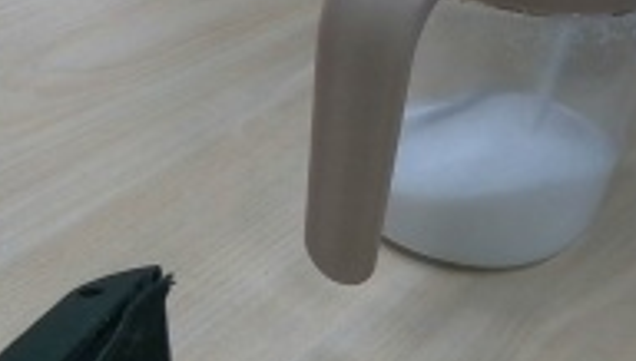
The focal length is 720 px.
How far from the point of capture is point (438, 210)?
0.590 ft

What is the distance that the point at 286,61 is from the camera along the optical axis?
0.865ft

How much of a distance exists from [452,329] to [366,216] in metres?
0.051

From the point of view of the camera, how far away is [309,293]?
0.185m

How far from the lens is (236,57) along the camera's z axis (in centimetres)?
26.5

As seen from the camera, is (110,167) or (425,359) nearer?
(425,359)

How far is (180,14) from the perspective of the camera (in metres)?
0.285

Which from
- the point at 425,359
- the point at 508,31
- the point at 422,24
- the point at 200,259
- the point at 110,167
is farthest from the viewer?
the point at 110,167

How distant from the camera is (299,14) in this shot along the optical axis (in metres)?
0.289

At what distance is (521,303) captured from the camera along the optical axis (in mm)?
182

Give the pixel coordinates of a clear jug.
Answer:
(515, 104)

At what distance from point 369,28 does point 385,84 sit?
0.033 ft

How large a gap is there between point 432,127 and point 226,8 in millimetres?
149

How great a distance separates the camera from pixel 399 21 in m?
0.121

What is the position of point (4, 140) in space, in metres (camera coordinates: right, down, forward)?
(-0.093, -0.011, 0.227)

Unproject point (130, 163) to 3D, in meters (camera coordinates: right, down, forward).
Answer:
(-0.055, -0.004, 0.221)

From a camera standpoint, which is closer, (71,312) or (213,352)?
(71,312)

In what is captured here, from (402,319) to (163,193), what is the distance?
0.260 feet
